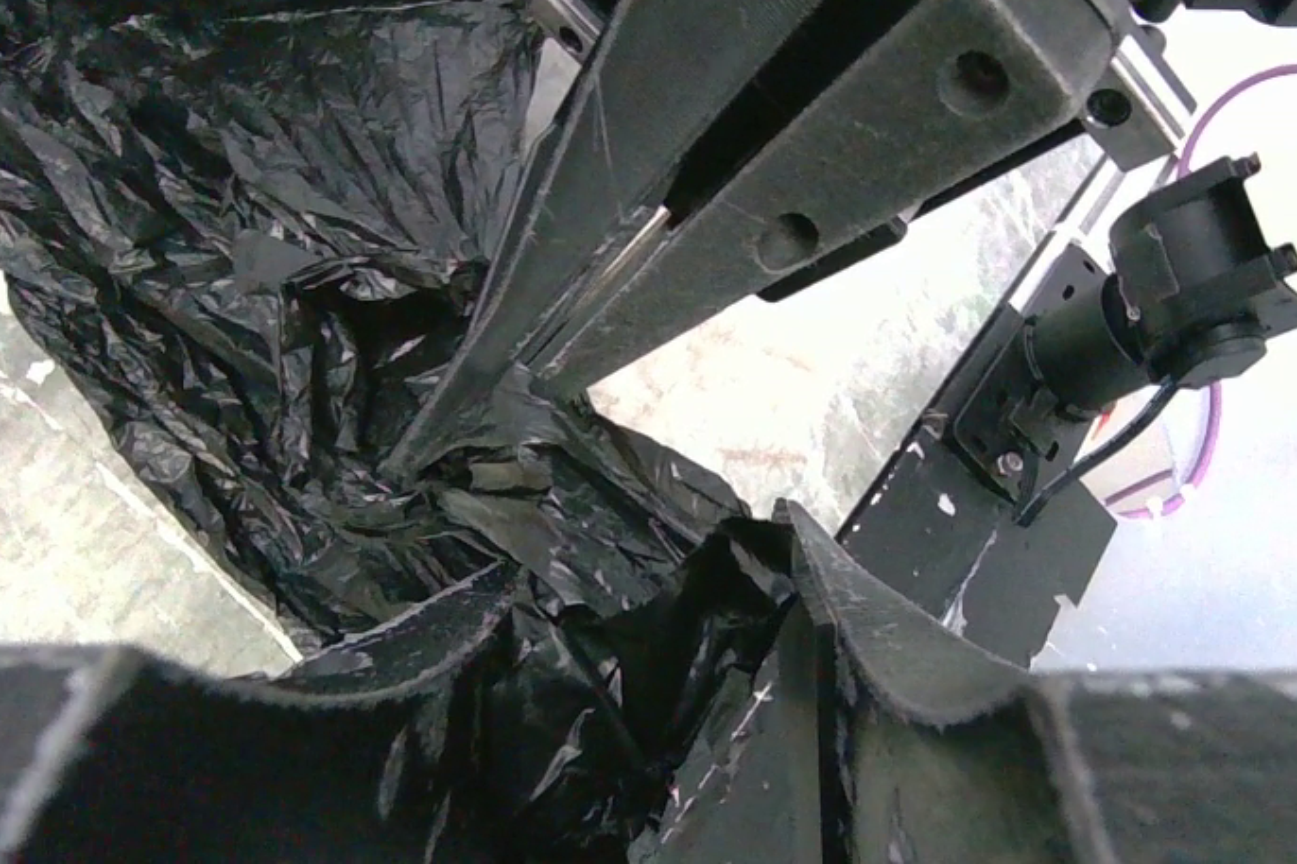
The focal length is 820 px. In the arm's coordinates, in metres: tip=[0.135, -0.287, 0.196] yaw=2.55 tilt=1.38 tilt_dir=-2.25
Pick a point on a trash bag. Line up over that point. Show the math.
Trash bag: at (225, 127)
Where the gripper would land: (490, 665)
Offset right in the picture: about -0.123 m
Offset up in the picture: about 0.160 m
Picture right, in the arm's axes = (cos(yaw), sin(yaw)) = (cos(2.55), sin(2.55)) = (-0.830, 0.558)
Picture up, in the arm's axes = (-sin(yaw), cos(yaw)) = (-0.558, -0.830)
Move = offset right * picture right + offset up * picture up = -0.123 * (-0.830, 0.558) + 0.160 * (-0.558, -0.830) = (0.013, -0.201) m
Target = tip + move = (0.135, -0.287) + (0.013, -0.201) = (0.148, -0.488) m
Length of the move = sqrt(0.013^2 + (-0.201)^2) = 0.201 m
Lined up before the move (within 0.02 m)? 0.201 >= 0.02, so no
